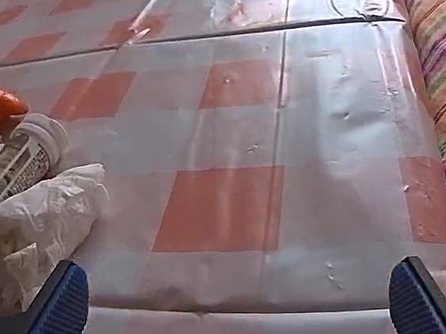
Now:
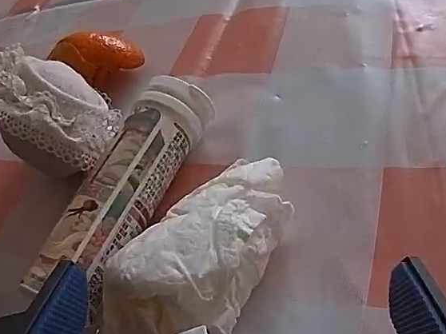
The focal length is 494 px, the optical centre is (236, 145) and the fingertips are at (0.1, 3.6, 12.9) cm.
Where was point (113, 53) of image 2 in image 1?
[5, 103]
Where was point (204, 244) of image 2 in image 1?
[40, 199]
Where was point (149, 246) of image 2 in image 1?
[8, 201]
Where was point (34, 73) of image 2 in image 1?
out of view
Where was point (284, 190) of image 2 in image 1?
[103, 182]
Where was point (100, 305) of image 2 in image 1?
out of view
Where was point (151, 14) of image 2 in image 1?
[37, 78]
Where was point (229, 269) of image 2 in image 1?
[54, 213]
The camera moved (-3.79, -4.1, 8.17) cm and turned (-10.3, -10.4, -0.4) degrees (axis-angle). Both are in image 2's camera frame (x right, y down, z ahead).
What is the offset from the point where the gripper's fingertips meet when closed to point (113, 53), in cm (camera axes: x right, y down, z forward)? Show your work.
Same point in image 1: (5, 103)
Lens distortion: significant, but it mostly cancels in the depth
Corrected for the turn = (5, 103) rotated by (10.3, 10.4, 0.4) degrees = (102, 15)
Parallax in y = 15 - 53 = -38 px
Pixels from centre = 15 - 145 = -130 px
Depth = (focal length · move down - pixels from centre · move ahead) / parallax = (494 · (-4.1) - (-130) · 8.17) / (-38) = (-2025.4 - (-1062.1)) / (-38) = -963.3 / (-38) = 25.3 cm
Right of the camera ≈ -6.5 cm
Down from the camera ≈ -4.9 cm
From the fingertips = (right, down, depth) - fingertips = (-6.5, -4.9, 25.3) - (0.1, 3.6, 12.9) = (-6.6, -8.5, 12.4) cm
Between the fingers? no
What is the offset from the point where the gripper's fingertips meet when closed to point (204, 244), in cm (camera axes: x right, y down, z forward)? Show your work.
Same point in image 1: (40, 199)
Lens distortion: significant, but it mostly cancels in the depth
Corrected for the turn = (40, 199) rotated by (10.3, 10.4, 0.4) degrees = (138, 108)
Parallax in y = 108 - 244 = -136 px
Pixels from centre = 108 - 145 = -37 px
Depth = (focal length · move down - pixels from centre · move ahead) / parallax = (494 · (-4.1) - (-37) · 8.17) / (-136) = (-2025.4 - (-302.29)) / (-136) = -1723.11 / (-136) = 12.7 cm
Right of the camera = (x - centre x) · depth / focal length = (204 - 236) · 12.7 / 494 = -0.8 cm
Down from the camera = (y - centre y) · depth / focal length = (244 - 145) · 12.7 / 494 = 2.5 cm
From the fingertips = (right, down, depth) - fingertips = (-0.8, 2.5, 12.7) - (0.1, 3.6, 12.9) = (-0.9, -1.1, -0.2) cm
Between the fingers? maybe
